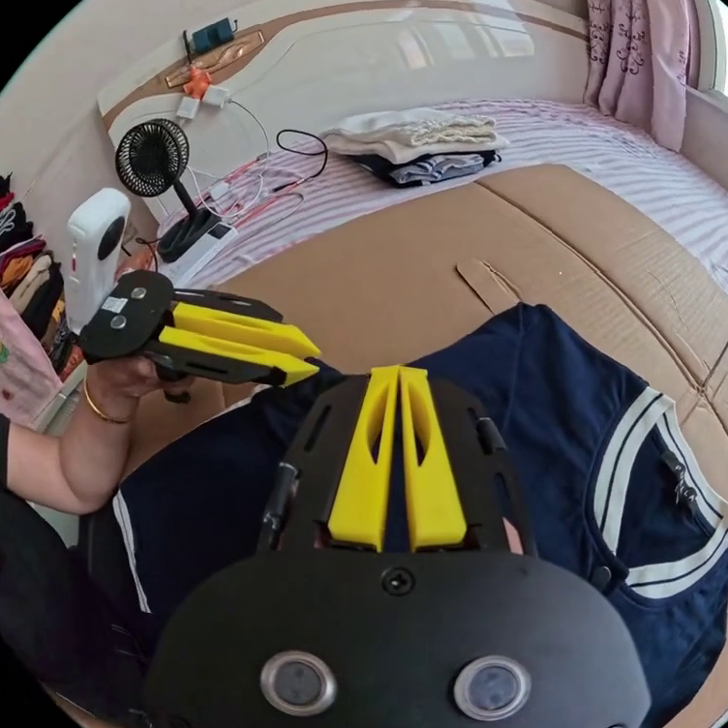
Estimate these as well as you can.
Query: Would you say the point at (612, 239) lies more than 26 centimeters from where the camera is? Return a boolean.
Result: true
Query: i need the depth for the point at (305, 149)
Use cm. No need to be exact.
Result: 121
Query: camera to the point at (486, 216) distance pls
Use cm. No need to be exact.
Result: 67
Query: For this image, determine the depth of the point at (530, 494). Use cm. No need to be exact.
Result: 32
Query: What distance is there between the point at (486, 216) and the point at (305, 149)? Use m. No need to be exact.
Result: 1.14
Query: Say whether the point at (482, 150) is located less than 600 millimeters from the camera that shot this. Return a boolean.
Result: false
